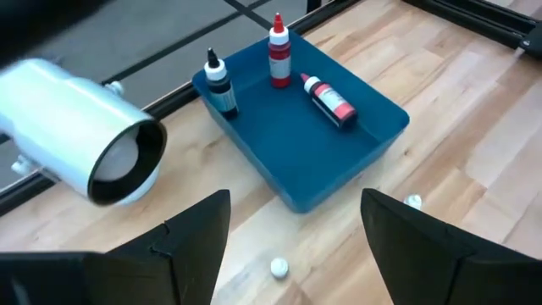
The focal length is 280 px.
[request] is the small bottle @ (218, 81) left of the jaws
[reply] yes
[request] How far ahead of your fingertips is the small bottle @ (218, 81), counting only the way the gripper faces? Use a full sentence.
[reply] For the fingertips to be even with the small bottle @ (218, 81), the arm must advance 287mm.
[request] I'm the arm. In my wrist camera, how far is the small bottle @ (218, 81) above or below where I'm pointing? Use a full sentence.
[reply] On the wrist cam picture, the small bottle @ (218, 81) is away from where the fingers aim, vertically, by 23mm up.
